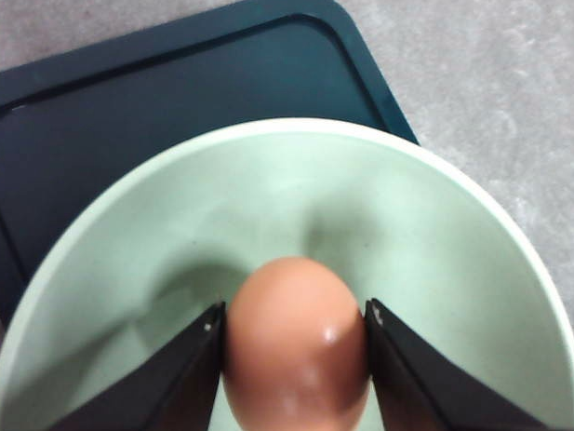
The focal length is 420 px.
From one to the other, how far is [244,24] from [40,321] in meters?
0.14

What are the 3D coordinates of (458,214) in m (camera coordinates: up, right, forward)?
(0.000, 0.049, 0.121)

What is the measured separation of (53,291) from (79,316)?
10 mm

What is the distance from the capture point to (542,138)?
20.2cm

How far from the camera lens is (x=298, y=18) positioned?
18.2 centimetres

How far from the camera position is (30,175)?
0.15 metres

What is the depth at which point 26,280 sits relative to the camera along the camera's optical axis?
5.62 inches

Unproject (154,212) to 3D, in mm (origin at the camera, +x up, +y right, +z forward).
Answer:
(1, -34, 109)

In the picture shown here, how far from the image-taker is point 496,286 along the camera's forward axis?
122 millimetres

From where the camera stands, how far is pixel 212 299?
14.8 cm

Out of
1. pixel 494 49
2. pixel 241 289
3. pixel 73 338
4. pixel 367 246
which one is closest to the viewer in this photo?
pixel 73 338

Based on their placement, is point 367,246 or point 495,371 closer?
point 495,371

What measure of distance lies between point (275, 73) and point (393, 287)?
0.10 meters

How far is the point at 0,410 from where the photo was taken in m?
0.09

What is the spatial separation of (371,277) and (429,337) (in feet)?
0.09

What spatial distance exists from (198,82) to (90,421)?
13.1cm

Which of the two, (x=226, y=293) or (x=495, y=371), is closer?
(x=495, y=371)

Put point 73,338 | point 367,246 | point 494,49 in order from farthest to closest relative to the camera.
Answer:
point 494,49, point 367,246, point 73,338

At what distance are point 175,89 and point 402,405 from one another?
0.14m

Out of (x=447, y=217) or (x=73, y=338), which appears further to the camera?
(x=447, y=217)

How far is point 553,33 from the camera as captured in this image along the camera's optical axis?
0.22 meters

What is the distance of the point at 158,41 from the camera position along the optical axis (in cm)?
16.6

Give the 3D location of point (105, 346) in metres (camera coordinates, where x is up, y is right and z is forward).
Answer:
(-0.034, -0.047, 0.112)
